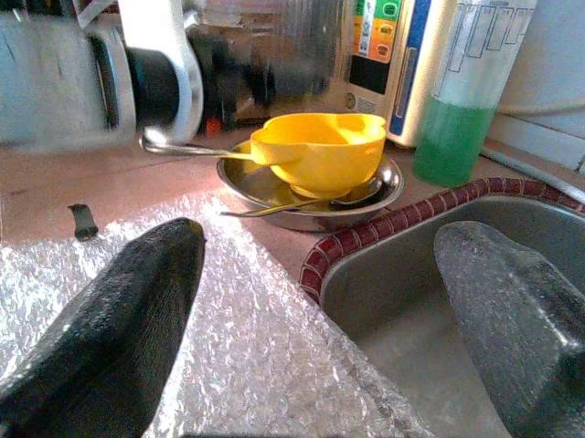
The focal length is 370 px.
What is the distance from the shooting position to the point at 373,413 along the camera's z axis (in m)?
0.153

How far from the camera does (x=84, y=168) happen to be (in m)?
0.360

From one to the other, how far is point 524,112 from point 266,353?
445 mm

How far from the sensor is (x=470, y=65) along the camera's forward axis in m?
0.309

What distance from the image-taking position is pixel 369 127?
0.328 m

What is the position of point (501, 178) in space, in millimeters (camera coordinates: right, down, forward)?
(228, -39, 398)

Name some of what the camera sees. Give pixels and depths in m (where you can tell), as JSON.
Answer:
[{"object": "shallow steel dish", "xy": [274, 188], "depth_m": 0.337}, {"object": "spoon", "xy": [197, 152]}]

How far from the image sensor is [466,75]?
1.031 feet

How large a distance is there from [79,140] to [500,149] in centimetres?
46.4

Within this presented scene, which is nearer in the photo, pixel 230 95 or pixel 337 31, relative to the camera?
pixel 230 95

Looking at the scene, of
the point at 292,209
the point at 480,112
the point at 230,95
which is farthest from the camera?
the point at 480,112

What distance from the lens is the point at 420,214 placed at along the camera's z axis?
335 millimetres

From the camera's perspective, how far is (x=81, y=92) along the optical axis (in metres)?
0.167

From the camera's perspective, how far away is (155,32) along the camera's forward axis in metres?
0.201

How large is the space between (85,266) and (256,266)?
0.103 metres

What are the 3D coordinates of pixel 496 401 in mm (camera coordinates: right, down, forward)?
(41, 37, 72)

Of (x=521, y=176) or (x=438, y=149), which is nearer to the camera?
(x=438, y=149)

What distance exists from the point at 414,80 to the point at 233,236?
24.8cm
